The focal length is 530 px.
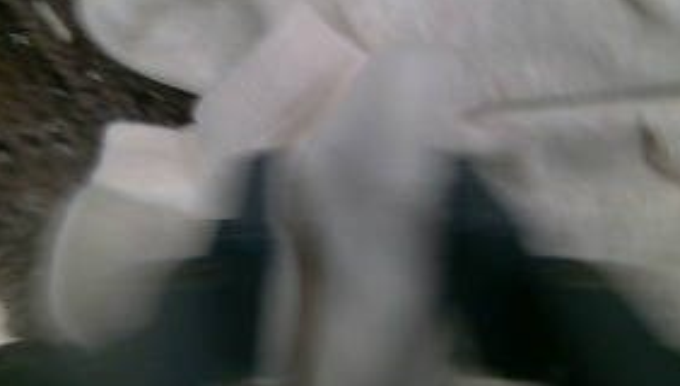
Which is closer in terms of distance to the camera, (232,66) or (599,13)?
(599,13)

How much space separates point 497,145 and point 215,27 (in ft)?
0.240

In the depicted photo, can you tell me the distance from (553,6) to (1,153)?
0.115 meters

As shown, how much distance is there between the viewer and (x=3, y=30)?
0.135 metres

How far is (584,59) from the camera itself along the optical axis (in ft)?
0.332

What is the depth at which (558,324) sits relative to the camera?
0.063 meters

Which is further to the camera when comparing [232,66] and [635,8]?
[232,66]

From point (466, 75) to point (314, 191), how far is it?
44 millimetres

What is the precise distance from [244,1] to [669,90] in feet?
0.300

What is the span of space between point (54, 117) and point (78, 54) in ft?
0.139

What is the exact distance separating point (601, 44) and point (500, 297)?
5.6cm

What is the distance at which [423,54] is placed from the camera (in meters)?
0.103

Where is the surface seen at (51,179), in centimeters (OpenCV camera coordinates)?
(-5.1, -0.2, 8.9)

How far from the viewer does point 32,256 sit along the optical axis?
86 millimetres

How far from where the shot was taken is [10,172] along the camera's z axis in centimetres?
10.3

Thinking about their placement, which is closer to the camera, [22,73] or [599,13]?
[599,13]

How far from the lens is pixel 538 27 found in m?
0.103

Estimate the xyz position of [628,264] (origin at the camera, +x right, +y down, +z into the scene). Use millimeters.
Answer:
(57, 14, 109)

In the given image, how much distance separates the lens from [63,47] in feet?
0.468

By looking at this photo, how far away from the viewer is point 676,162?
0.105m

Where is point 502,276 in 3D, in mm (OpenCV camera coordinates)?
(22, 11, 72)
